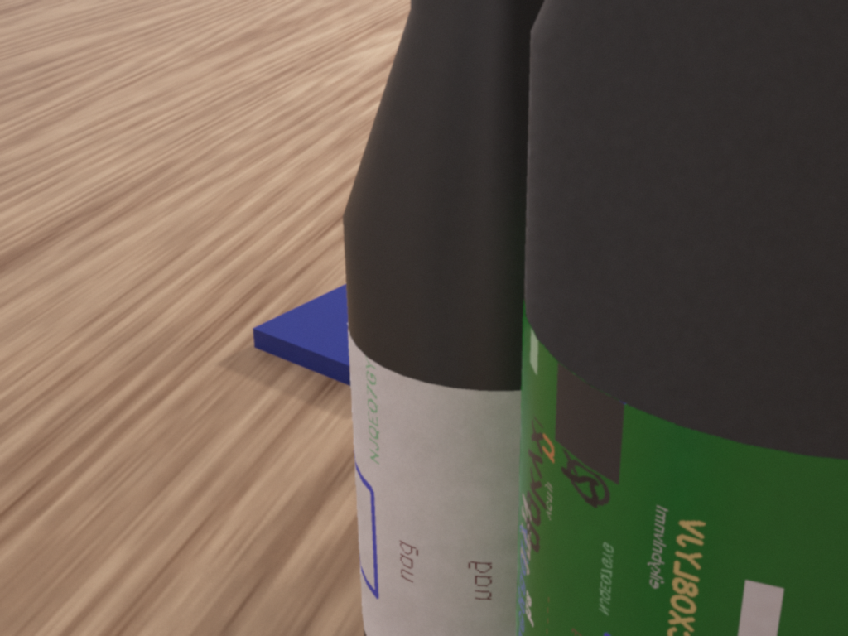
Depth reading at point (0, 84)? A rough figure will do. 894 millimeters.
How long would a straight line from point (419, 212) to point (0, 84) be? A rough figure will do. 794 millimeters.
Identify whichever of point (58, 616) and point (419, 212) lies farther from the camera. Point (58, 616).
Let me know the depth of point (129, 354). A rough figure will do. 468 millimeters.
